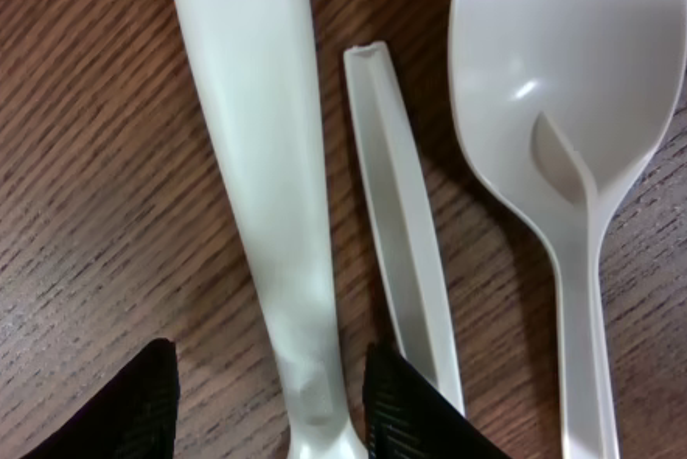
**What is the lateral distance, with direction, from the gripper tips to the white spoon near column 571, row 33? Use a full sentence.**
The lateral move that lines the hand up with the white spoon near column 571, row 33 is 5.0 centimetres to the right.

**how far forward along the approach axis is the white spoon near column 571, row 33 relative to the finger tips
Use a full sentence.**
Ignoring sideways offset, the white spoon near column 571, row 33 is ahead of the fingertips along the gripper's pointing direction by 1.4 centimetres.

